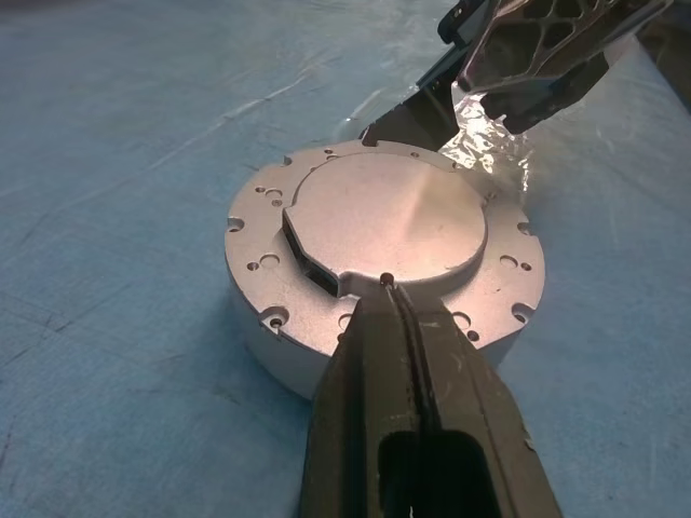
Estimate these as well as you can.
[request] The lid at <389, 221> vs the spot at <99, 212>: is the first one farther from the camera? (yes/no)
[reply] no
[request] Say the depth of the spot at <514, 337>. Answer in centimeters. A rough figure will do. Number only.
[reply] 11
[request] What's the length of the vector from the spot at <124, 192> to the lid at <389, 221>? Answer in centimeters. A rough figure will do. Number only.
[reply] 13
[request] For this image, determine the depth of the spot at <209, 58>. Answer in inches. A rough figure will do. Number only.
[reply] 13
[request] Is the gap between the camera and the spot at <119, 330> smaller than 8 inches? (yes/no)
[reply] yes
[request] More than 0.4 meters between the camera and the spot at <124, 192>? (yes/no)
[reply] no
